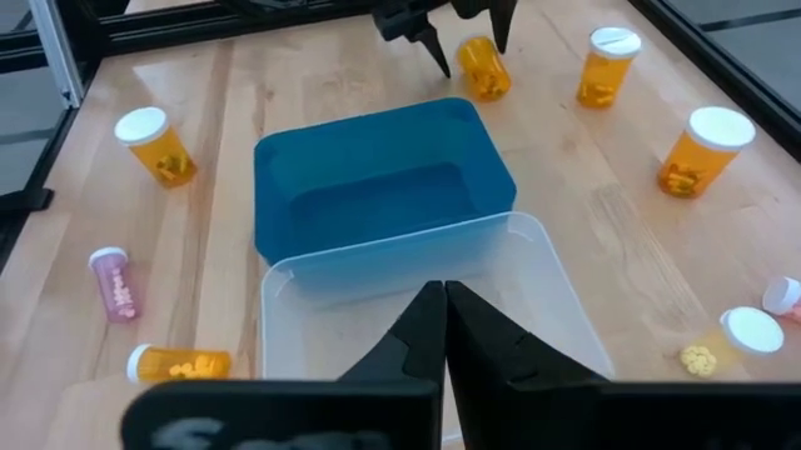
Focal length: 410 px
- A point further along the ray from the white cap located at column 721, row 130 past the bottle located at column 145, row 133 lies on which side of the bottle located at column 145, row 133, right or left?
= left
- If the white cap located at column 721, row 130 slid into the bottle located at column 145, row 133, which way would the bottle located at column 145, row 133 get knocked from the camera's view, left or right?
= left
